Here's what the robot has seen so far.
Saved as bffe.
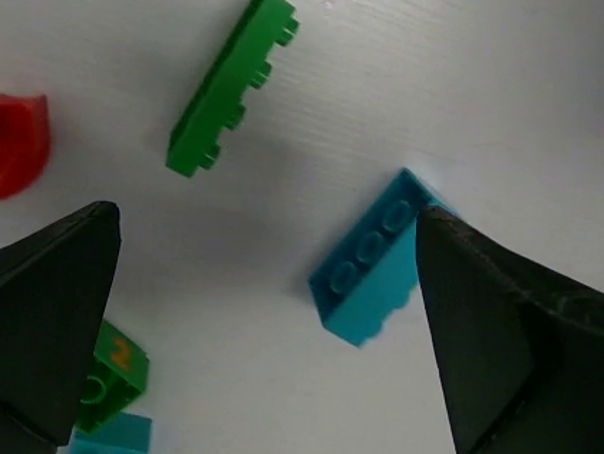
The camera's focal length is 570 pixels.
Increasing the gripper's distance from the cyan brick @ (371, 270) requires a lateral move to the left.
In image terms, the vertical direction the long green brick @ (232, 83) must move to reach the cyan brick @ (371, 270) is down.
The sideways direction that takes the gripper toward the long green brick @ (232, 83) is left.
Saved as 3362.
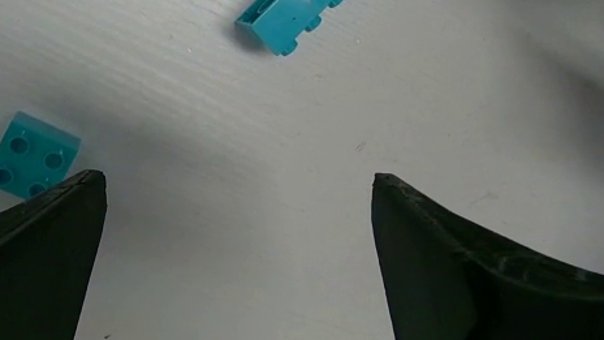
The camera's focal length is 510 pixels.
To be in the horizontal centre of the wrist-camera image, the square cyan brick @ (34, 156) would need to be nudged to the right.
